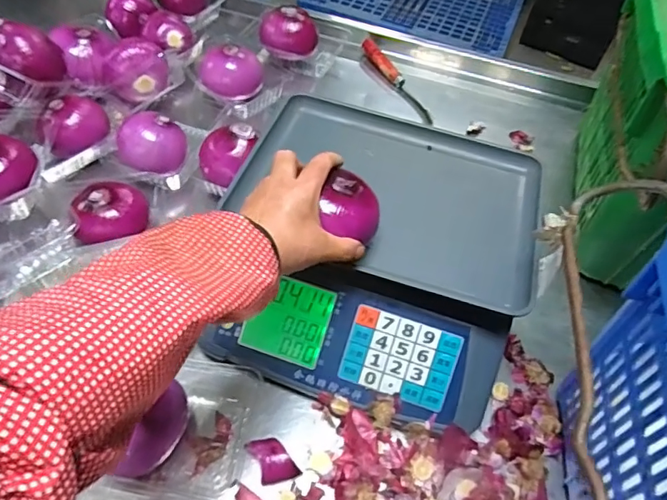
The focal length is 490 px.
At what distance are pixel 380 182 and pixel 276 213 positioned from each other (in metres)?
0.18

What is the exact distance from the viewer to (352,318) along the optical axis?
1.679ft

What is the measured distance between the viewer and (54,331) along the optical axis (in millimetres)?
225

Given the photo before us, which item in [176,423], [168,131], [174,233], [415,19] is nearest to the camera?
[174,233]

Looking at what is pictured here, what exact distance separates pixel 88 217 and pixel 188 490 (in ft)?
1.08

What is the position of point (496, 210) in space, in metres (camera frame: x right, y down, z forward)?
(0.172, -0.042, 0.520)

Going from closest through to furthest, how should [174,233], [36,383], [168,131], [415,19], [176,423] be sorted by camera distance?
[36,383] < [174,233] < [176,423] < [168,131] < [415,19]

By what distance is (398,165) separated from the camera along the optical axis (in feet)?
1.89

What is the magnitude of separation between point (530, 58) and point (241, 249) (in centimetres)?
227.0

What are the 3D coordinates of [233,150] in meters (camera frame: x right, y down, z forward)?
(-0.134, -0.133, 0.659)

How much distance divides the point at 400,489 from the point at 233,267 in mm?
292

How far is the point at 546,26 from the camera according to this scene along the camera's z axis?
2111 millimetres

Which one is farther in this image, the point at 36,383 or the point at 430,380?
the point at 430,380

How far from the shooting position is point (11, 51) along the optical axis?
0.65 m

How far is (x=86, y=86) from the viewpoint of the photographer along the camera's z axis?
0.78 meters

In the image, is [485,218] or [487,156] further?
[487,156]

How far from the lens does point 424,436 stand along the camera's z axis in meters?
0.50

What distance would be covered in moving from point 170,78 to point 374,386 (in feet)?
1.88

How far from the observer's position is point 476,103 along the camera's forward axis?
0.86 m

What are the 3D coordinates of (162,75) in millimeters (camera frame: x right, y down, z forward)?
(-266, -272, 768)

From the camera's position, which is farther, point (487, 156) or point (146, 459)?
point (487, 156)

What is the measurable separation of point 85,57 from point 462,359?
0.70 m

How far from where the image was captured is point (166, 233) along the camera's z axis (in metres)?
0.33
